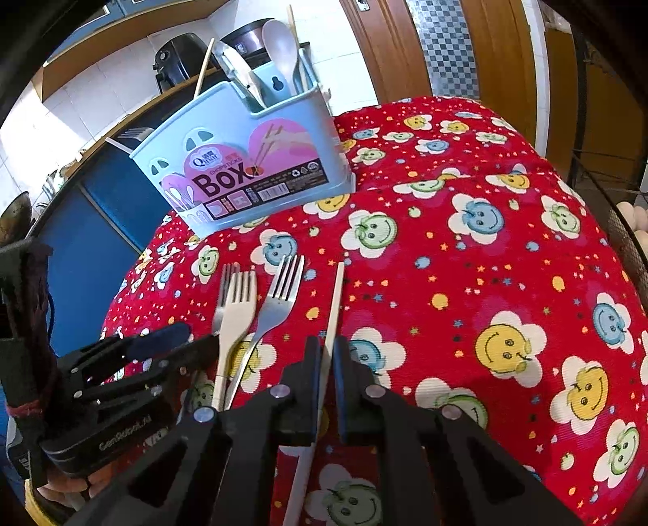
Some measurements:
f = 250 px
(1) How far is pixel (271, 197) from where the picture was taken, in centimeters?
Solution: 20.6 centimeters
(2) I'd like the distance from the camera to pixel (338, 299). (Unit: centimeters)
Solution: 14.4 centimeters
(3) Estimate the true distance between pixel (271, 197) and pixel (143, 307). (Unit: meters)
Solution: 0.194 meters
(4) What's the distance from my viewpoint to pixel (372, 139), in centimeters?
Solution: 27.3 centimeters
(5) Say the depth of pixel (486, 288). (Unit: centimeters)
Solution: 11.3 centimeters
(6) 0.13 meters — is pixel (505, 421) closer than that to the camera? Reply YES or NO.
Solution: YES
